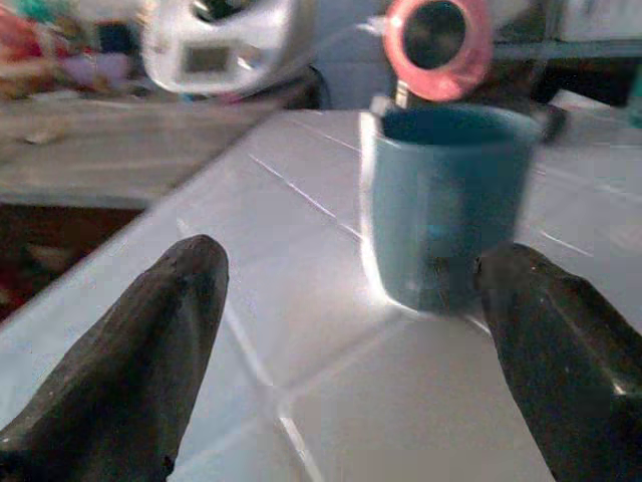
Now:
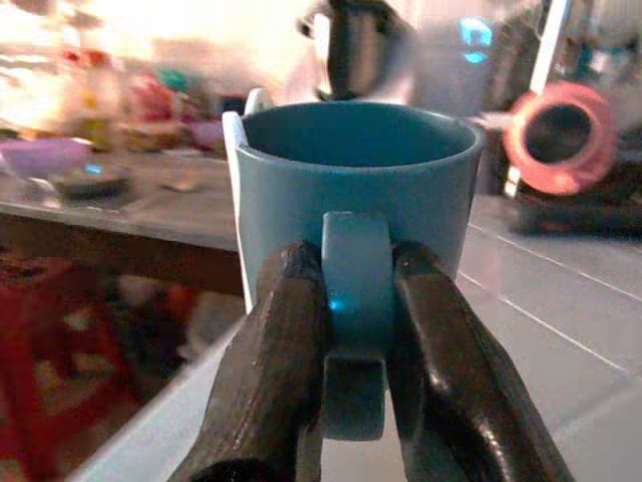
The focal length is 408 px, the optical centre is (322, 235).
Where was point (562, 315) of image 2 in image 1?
hidden
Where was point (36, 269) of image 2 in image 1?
out of view
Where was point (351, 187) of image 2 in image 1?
moved
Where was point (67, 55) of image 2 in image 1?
out of view
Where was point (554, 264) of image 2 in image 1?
hidden
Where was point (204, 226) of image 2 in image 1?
[47, 183]
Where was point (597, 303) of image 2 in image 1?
hidden
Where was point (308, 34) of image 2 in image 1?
out of view
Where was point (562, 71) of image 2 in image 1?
out of view
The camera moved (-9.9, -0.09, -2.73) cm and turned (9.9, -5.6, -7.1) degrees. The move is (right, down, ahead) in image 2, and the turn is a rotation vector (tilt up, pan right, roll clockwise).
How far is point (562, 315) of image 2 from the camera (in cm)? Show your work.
Match in image 1: hidden, so can't triangulate
Estimated depth ≈ 28.8 cm
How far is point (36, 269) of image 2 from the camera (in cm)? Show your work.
Match in image 1: out of view, so can't triangulate
Estimated depth ≈ 88.3 cm
